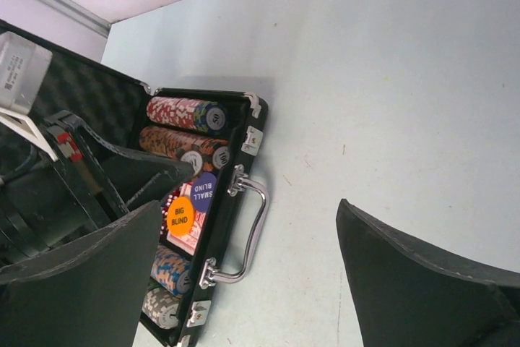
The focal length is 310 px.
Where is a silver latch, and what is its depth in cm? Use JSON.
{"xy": [200, 307], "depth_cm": 33.6}
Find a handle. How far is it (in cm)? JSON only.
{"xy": [211, 276], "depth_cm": 32.8}
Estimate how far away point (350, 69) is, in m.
0.311
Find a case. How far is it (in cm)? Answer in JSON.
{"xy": [87, 90], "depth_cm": 42.9}
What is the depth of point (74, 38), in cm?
72.9
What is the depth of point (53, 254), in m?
0.086
